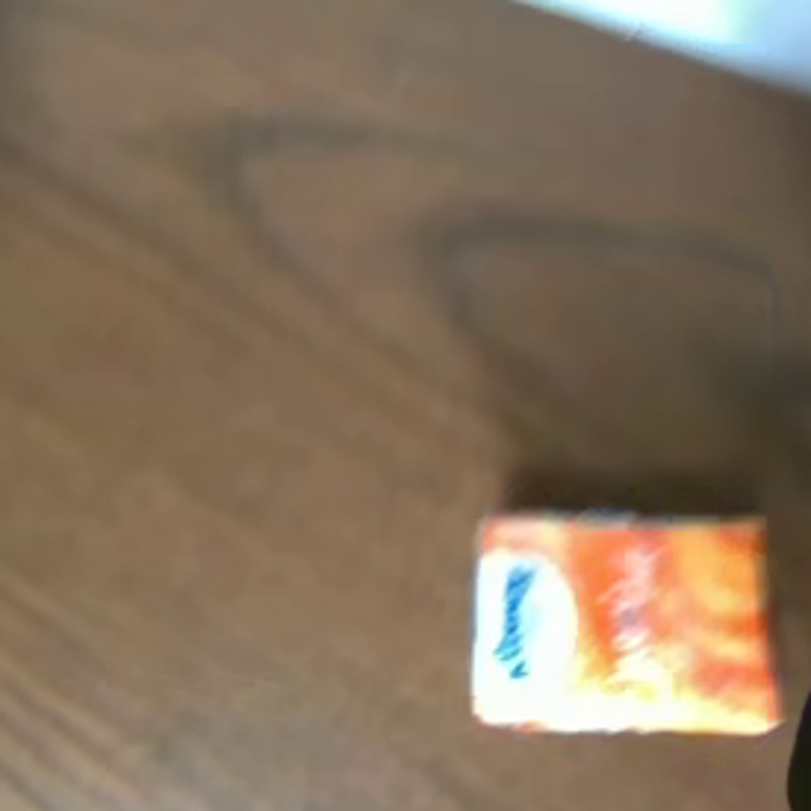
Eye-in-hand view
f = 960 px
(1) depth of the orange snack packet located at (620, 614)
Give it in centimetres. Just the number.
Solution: 25.2
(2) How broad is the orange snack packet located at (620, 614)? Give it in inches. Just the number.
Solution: 2.9
